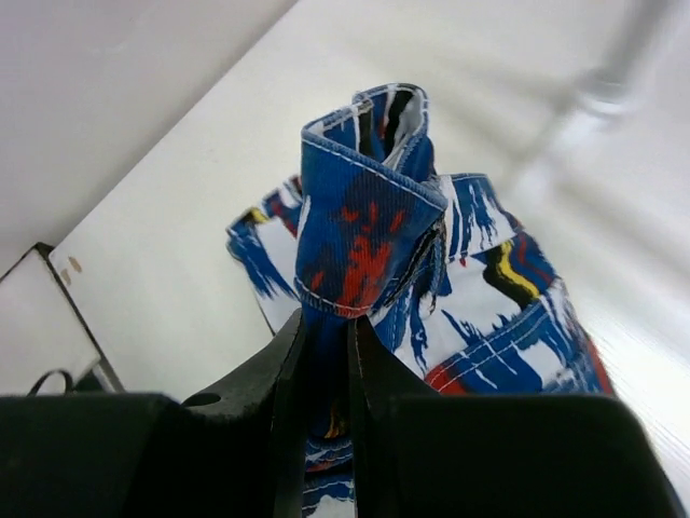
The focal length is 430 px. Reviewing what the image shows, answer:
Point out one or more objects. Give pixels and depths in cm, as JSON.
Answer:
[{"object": "trousers", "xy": [361, 216], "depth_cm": 9.9}]

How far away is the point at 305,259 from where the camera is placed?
0.352 feet

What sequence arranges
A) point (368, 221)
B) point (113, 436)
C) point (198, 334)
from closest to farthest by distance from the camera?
point (113, 436), point (368, 221), point (198, 334)

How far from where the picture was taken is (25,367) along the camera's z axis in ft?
1.646

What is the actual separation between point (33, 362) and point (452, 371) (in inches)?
19.13

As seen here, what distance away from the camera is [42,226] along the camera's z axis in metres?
0.526

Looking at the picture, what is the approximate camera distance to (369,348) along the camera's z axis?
0.103m

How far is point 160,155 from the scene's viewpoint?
1.776 ft

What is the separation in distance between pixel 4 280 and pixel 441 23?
62.8 centimetres

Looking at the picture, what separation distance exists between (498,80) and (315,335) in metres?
0.411

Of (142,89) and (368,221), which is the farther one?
(142,89)

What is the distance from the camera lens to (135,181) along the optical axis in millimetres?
541

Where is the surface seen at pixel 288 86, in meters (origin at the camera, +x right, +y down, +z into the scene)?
(-0.070, -0.210, 0.510)

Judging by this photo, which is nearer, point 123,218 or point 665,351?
point 665,351

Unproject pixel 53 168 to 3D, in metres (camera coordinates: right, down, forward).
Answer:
(-0.340, -0.108, 0.487)

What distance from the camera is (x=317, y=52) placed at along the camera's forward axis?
0.511 metres

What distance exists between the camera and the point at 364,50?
49.1 centimetres

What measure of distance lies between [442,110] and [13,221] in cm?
50.9
